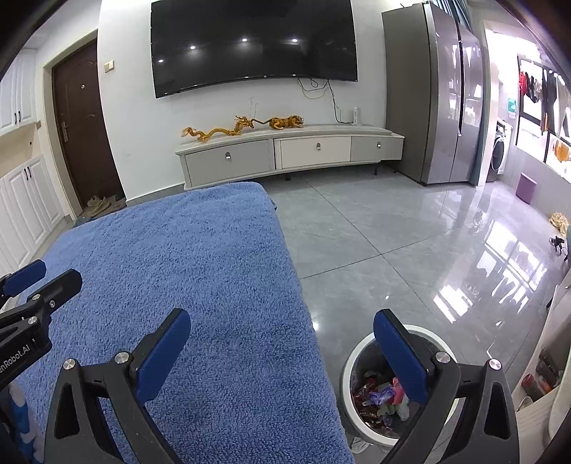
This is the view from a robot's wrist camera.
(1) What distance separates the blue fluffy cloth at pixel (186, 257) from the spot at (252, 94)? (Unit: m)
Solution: 1.539 m
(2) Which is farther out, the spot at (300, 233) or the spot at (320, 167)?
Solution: the spot at (320, 167)
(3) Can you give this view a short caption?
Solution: Black and blue gripper fingers reach into a bright room with a glossy grey tiled floor and a low white and grey cabinet along the far wall.
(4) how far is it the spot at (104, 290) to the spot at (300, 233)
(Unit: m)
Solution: 0.955 m
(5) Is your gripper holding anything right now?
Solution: No, the gripper in front of you is open and isn't holding anything.
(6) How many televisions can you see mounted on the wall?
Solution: Just one.
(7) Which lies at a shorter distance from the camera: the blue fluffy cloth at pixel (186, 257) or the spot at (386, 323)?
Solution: the spot at (386, 323)
